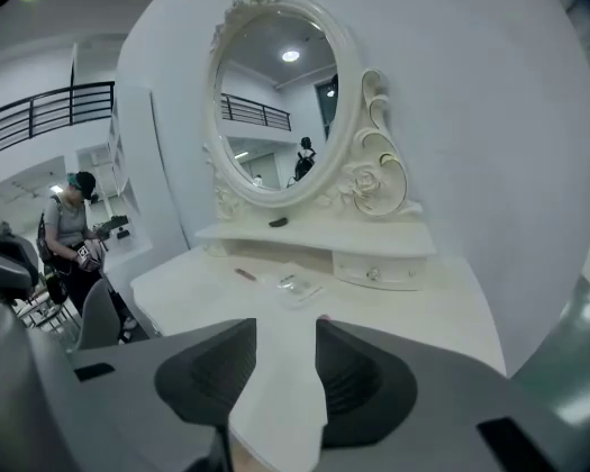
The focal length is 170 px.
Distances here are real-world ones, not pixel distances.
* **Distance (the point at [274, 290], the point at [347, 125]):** 39 cm
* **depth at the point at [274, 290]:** 35 cm
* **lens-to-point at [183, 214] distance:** 103 cm
